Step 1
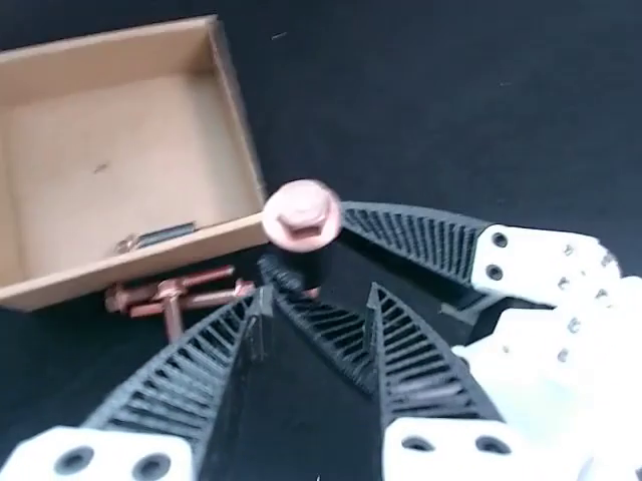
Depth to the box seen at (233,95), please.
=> 32.6 cm.
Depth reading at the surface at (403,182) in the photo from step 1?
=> 31.8 cm.
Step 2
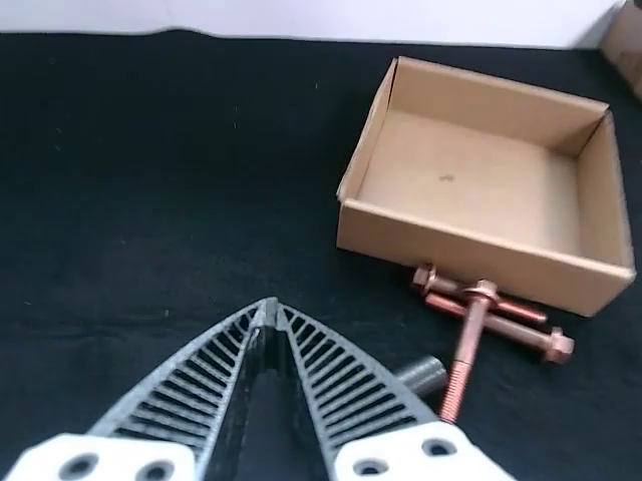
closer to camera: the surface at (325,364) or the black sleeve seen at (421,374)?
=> The surface at (325,364).
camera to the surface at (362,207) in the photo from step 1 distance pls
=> 16.3 cm.
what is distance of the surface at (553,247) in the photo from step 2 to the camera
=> 28.5 cm.
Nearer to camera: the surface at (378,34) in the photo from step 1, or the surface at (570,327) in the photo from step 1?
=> The surface at (570,327) in the photo from step 1.
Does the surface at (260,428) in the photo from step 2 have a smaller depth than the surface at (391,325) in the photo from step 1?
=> No.
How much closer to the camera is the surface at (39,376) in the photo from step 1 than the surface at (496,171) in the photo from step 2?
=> 6.1 cm.
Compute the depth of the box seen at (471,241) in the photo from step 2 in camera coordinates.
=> 23.4 cm.
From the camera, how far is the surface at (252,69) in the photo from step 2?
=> 39.0 cm.
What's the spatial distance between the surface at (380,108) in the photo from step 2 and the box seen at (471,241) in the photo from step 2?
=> 13.1 cm.
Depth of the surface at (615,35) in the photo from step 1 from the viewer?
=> 37.8 cm.
